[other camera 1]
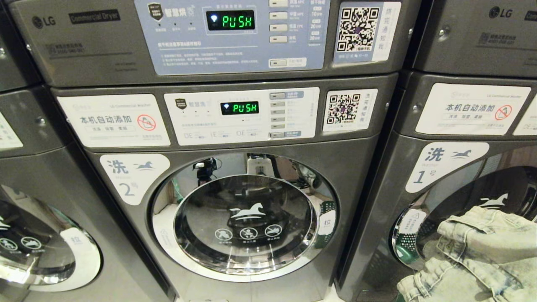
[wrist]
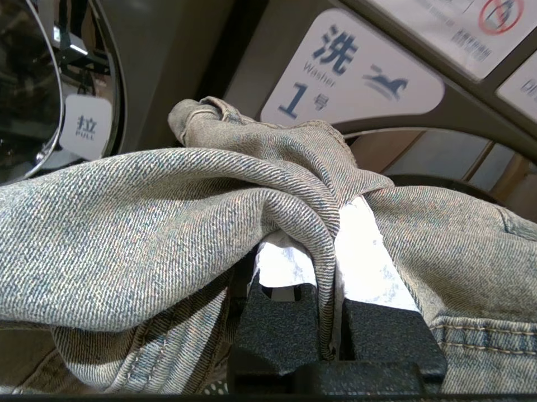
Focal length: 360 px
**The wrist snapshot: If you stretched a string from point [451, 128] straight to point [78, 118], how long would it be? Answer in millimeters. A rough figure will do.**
440

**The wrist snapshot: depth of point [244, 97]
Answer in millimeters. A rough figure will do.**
412

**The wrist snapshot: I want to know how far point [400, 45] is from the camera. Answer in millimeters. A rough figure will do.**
330

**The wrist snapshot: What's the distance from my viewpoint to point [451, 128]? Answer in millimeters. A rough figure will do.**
377

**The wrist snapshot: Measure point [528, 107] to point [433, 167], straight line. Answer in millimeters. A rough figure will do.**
110

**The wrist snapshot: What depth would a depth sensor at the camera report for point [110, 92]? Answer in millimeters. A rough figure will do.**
441

